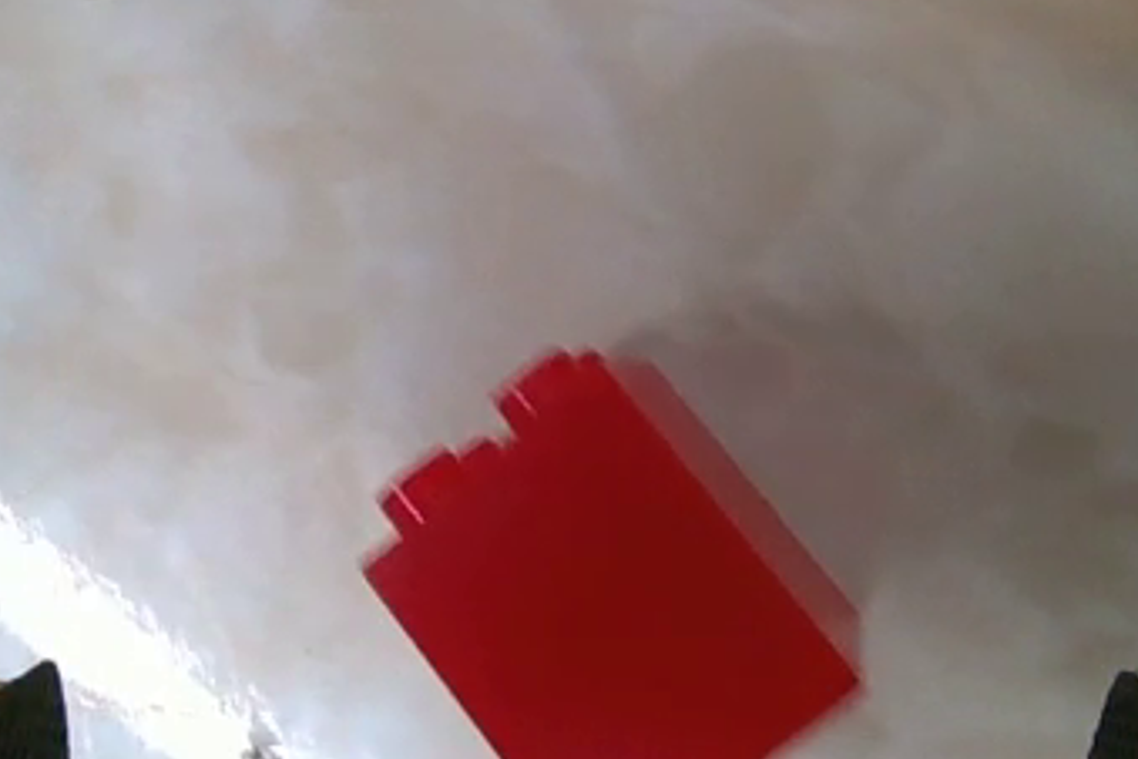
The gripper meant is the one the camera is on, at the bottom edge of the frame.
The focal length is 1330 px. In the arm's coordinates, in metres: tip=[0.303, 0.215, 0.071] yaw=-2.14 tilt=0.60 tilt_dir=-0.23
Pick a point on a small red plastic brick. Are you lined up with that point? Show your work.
Small red plastic brick: pixel (615, 606)
Where the gripper would land if lowered straight down: (644, 661)
Error right in the image ≈ -0.002 m
Error up in the image ≈ 0.006 m
Image right, in the arm's axes = (cos(yaw), sin(yaw)) = (cos(-2.14), sin(-2.14)) = (-0.539, -0.842)
Image up, in the arm's axes = (-sin(yaw), cos(yaw)) = (0.842, -0.539)
Move = error right × image right + error up × image up = -0.002 × (-0.539, -0.842) + 0.006 × (0.842, -0.539) = (0.006, -0.002) m
Target = tip + move = (0.303, 0.215) + (0.006, -0.002) = (0.309, 0.213) m
Length of the move = √(0.006² + (-0.002)²) = 0.006 m
Lined up (within 0.02 m)? 0.006 < 0.02, so yes
